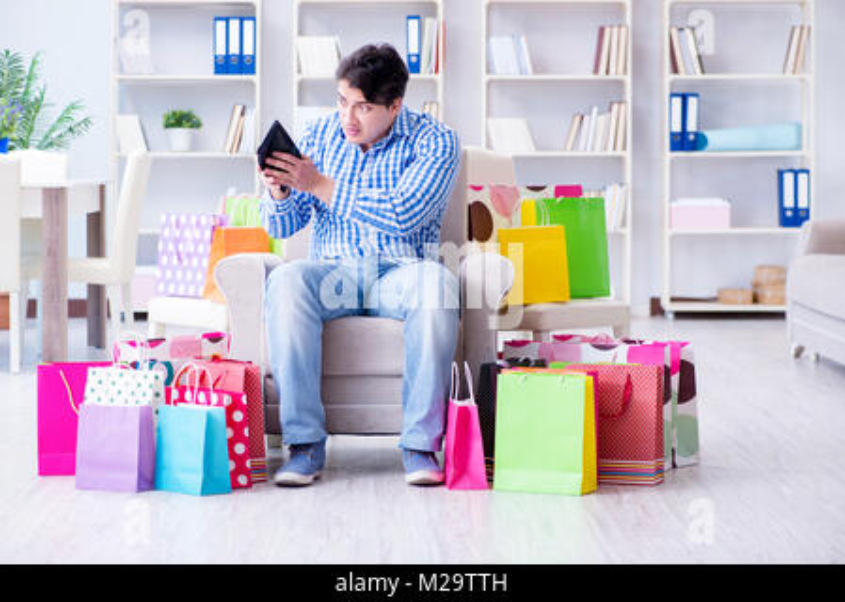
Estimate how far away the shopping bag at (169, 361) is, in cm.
517.1
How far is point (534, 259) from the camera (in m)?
5.900
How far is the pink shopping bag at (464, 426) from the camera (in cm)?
472.2
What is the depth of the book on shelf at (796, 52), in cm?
1135.7
